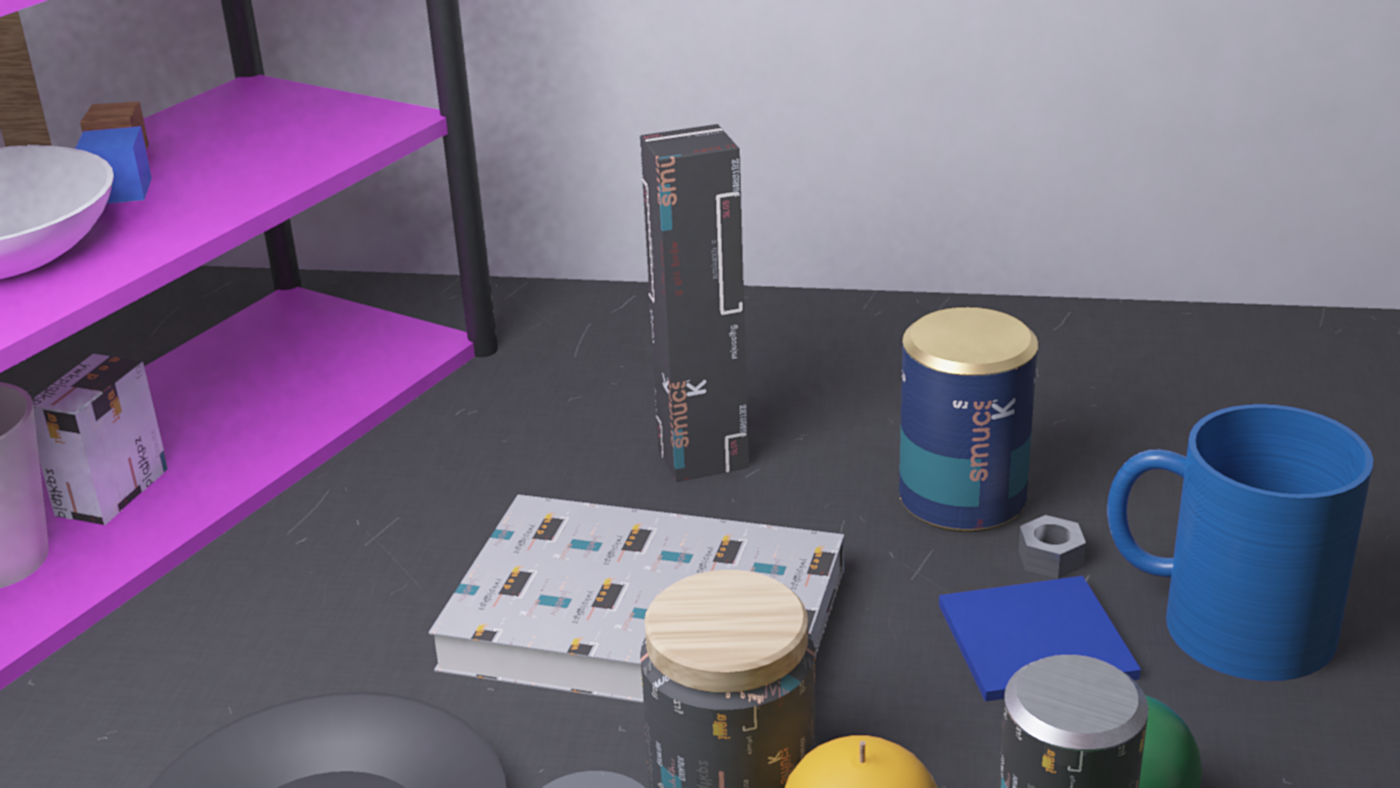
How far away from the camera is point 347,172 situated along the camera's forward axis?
3.283 ft

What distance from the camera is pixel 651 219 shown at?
945 mm

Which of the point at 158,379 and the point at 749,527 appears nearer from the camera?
the point at 749,527

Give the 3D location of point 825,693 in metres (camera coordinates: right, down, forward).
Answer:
(0.063, 0.150, 0.836)

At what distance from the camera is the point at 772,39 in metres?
1.182

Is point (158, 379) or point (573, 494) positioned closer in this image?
point (573, 494)

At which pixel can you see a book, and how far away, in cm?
(600,586), 87.9 cm

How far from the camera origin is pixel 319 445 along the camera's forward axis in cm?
104.1

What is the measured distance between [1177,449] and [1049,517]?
13.5 cm

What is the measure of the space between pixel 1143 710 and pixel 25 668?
1.896 feet

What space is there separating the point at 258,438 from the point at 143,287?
18.8 cm

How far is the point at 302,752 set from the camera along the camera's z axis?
800 mm

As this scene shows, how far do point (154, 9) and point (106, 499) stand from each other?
0.449 meters

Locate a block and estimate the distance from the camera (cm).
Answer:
(121,161), 95.6 cm

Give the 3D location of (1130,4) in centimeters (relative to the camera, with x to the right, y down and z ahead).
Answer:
(29.2, -26.4, 113.1)

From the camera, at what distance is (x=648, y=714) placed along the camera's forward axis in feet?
2.435

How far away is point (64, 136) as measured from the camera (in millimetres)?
1313

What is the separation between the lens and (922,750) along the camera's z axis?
0.798m

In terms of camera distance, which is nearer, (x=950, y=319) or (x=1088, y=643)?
(x=1088, y=643)
